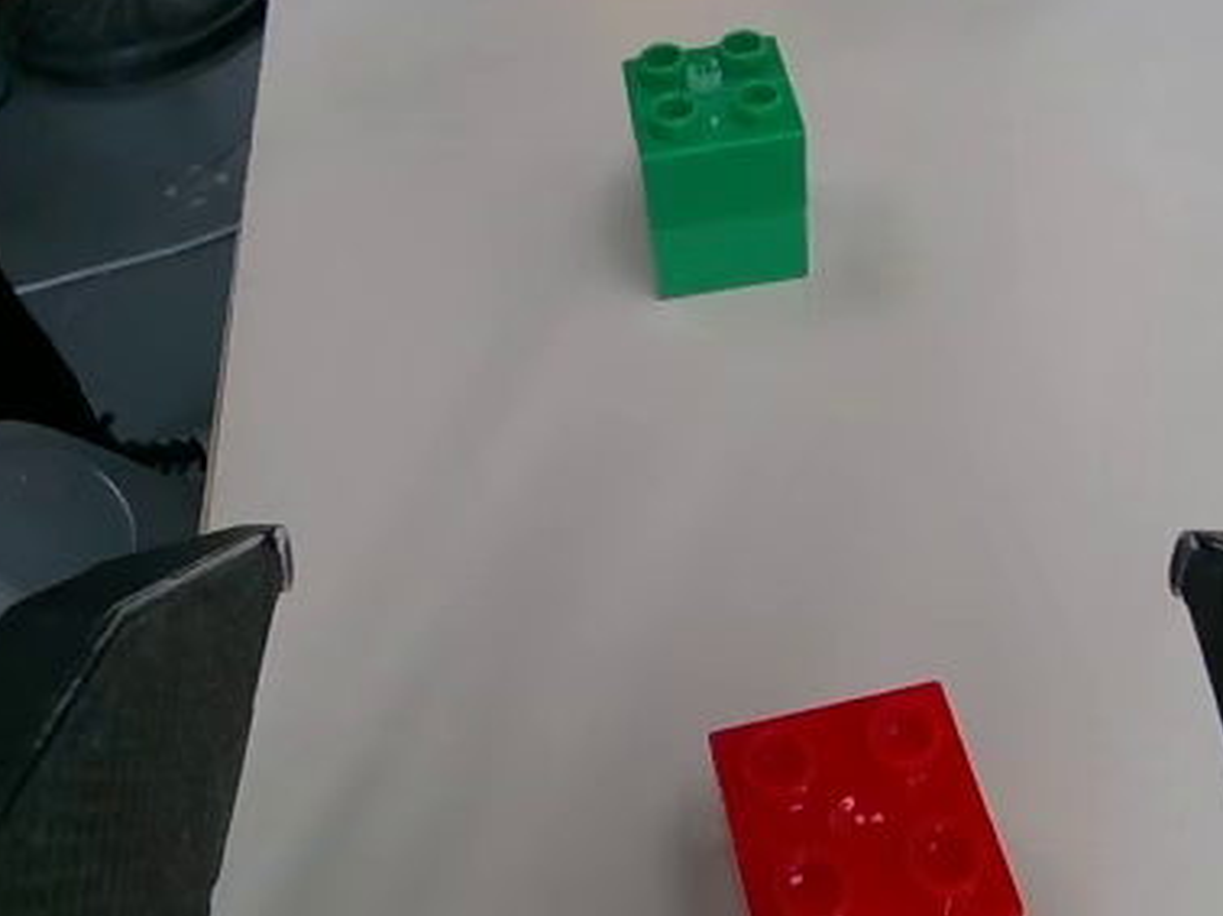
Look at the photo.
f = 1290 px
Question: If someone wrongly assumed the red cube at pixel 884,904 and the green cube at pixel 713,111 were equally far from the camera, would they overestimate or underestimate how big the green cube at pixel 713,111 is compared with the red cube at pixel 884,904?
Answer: underestimate

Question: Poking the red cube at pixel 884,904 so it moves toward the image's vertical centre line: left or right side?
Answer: right

